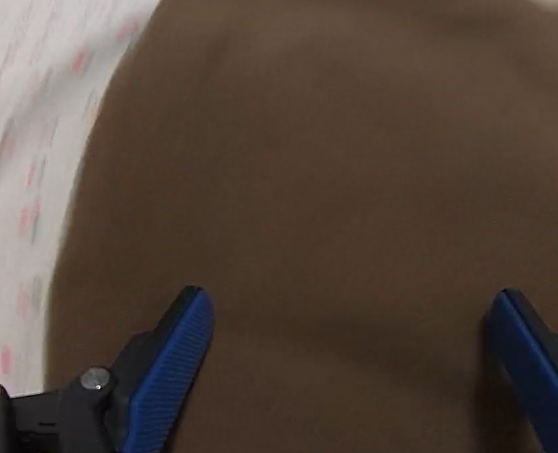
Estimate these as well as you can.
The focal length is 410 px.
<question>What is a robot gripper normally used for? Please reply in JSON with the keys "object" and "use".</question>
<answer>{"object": "robot gripper", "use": "grasping and holding objects"}</answer>
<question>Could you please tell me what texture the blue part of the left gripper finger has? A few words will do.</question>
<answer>Fine ridges</answer>
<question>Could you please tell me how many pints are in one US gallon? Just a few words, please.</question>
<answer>Eight pints</answer>
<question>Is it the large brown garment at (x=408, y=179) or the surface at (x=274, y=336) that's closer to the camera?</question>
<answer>the surface at (x=274, y=336)</answer>
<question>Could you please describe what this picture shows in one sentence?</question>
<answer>A close view from above two blue and black gripper fingers shows a large piece of plain brown fabric lying over a whitish surface with blurry reddish and grey marks.</answer>
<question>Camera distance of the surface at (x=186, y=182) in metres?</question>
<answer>0.157 m</answer>
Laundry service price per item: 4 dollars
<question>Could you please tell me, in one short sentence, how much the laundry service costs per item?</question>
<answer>The laundry service costs 4 dollars per item.</answer>
